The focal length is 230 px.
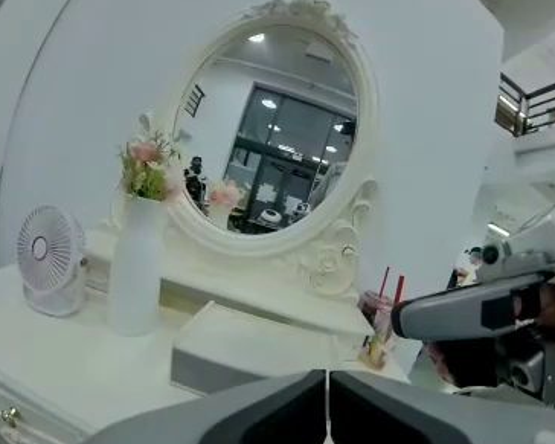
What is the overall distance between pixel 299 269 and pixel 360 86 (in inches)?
19.37

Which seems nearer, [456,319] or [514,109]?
[456,319]

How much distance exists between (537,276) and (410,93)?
2.080 feet

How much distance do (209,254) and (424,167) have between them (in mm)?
609

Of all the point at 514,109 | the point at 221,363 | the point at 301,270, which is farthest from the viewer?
the point at 514,109

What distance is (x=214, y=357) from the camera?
27.2 cm

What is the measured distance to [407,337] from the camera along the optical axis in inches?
4.51

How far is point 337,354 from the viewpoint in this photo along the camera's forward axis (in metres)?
0.325

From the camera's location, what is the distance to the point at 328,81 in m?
0.584

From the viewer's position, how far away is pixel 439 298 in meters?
0.111

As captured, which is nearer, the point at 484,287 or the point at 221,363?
the point at 484,287

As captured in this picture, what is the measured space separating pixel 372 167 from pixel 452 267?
0.400 m

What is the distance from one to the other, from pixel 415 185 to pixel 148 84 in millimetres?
773

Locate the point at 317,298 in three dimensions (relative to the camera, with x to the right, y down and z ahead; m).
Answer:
(0.097, 0.189, 0.542)

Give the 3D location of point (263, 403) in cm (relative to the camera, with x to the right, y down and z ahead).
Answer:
(-0.8, 6.0, 6.4)

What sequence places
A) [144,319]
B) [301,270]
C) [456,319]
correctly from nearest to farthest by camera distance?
[456,319], [144,319], [301,270]

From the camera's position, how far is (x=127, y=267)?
0.360 metres

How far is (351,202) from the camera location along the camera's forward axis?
0.539 meters

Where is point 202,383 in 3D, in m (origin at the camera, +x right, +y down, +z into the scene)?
(-0.113, 0.215, 0.271)

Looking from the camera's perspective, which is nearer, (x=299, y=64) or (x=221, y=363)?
(x=221, y=363)

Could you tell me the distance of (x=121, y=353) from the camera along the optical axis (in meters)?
0.310

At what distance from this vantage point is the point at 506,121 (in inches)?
80.50

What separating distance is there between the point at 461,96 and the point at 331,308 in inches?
29.47
